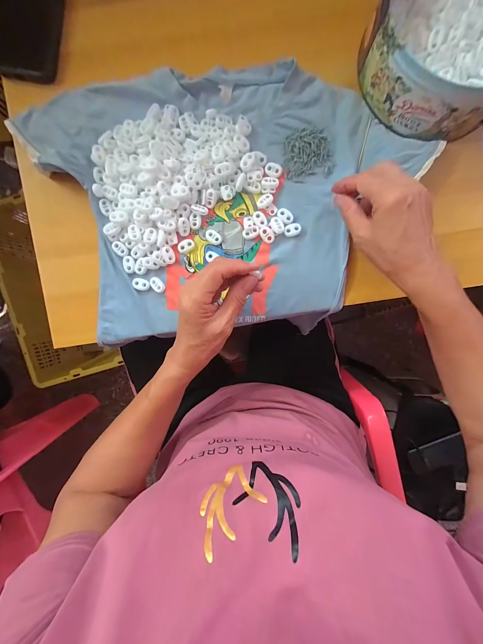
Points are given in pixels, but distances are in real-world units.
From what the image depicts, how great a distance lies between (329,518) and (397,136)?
416mm

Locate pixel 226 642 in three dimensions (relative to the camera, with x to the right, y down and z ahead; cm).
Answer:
(-0.8, 17.7, 14.1)

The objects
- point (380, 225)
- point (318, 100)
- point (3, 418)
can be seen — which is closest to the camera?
point (380, 225)

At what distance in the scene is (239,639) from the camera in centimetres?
14.2

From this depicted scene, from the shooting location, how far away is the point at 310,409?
394 mm

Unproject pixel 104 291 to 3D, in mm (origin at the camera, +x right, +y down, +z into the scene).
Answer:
(-182, -41, 332)

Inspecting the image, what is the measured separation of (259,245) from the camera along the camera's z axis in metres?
0.329

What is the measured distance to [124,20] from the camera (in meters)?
0.343

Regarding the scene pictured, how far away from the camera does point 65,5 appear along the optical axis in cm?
30.6

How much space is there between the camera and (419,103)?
273 mm

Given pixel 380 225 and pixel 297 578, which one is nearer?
pixel 297 578

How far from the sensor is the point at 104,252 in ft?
1.074

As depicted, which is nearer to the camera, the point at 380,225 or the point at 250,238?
the point at 380,225

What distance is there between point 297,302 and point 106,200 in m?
0.282

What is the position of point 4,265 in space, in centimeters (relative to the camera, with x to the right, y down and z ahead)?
(-60.5, -14.7, 63.5)

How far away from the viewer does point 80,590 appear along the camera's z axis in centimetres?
17.3

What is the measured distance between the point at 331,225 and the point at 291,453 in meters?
0.273

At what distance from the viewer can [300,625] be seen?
14.4 centimetres

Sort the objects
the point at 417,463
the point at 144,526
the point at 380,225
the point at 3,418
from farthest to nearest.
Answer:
the point at 3,418 > the point at 417,463 > the point at 380,225 > the point at 144,526

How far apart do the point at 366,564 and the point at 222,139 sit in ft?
1.386

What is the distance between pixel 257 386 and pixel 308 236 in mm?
255

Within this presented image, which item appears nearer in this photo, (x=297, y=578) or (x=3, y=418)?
(x=297, y=578)

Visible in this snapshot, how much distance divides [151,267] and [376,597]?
0.354 meters
